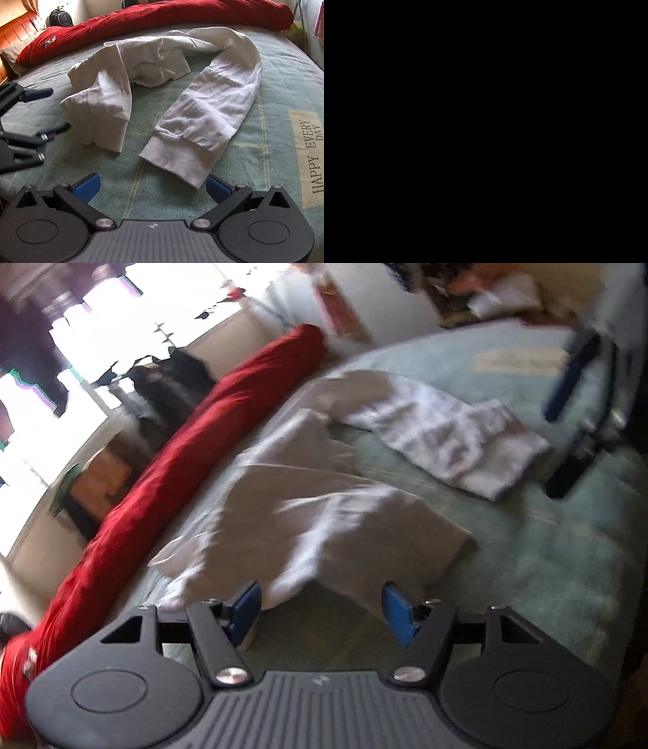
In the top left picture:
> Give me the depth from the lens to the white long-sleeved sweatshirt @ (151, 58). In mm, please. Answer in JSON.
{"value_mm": 261}
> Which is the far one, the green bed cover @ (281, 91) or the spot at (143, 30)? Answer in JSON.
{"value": "spot at (143, 30)"}
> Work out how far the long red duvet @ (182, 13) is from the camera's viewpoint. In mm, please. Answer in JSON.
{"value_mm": 579}
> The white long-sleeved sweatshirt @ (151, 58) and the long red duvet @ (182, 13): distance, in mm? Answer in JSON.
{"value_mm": 512}
